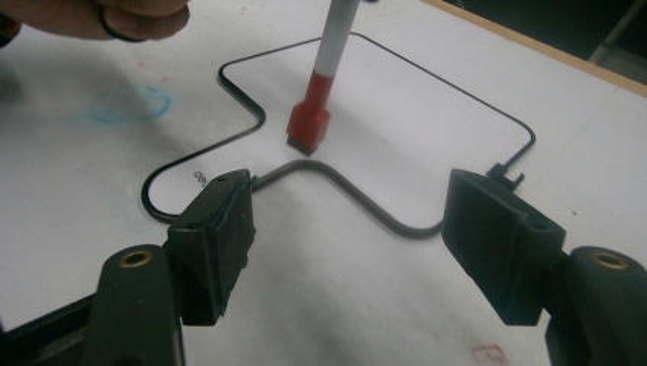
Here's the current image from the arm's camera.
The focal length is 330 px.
<question>How far does the camera sit from the red cap seen at [312, 116]?</question>
<answer>0.154 meters.</answer>
<question>What is the depth value of the spot at [626, 183]?</question>
<answer>Around 0.229 meters.</answer>
<question>Need depth of the spot at [424, 173] from the camera.</question>
<answer>0.204 meters from the camera.</answer>
<question>Camera-to-spot at [171, 321] range?</question>
<answer>Its depth is about 0.051 meters.</answer>
<question>What's the z-distance of the spot at [273, 165] from the camera?</question>
<answer>That's 0.193 meters.</answer>
